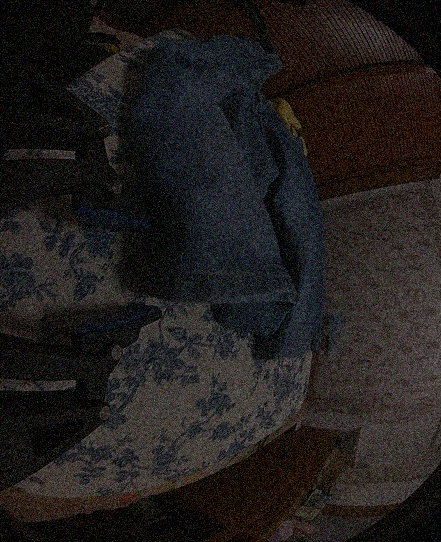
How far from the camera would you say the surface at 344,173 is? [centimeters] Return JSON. {"result_cm": 107.8}
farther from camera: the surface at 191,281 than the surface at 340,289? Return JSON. {"result": false}
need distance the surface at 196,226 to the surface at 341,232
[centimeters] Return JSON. {"result_cm": 231.7}
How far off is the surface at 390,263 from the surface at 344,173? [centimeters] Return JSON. {"result_cm": 106.7}
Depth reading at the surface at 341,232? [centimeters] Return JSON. {"result_cm": 190.7}
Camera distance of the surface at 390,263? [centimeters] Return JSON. {"result_cm": 145.5}
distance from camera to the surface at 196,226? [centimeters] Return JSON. {"result_cm": 10.4}
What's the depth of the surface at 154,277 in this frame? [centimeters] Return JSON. {"result_cm": 10.9}
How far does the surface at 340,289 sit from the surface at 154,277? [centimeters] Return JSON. {"result_cm": 212.1}
